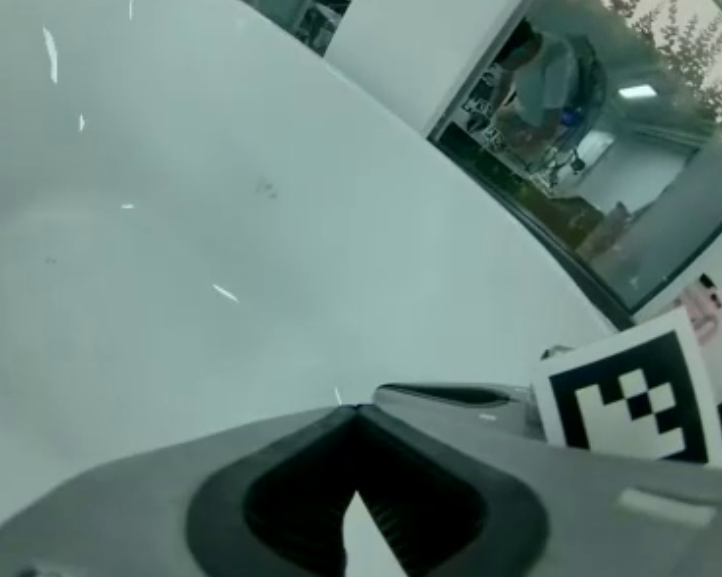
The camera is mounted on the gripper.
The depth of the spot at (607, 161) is 70.4 centimetres.
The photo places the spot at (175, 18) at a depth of 35.7 centimetres.
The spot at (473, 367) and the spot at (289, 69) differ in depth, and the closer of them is the spot at (289, 69).
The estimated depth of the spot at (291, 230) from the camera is 48.5 centimetres.
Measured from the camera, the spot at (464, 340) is 45.2 centimetres away.
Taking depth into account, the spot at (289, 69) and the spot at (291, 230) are 25.8 centimetres apart.
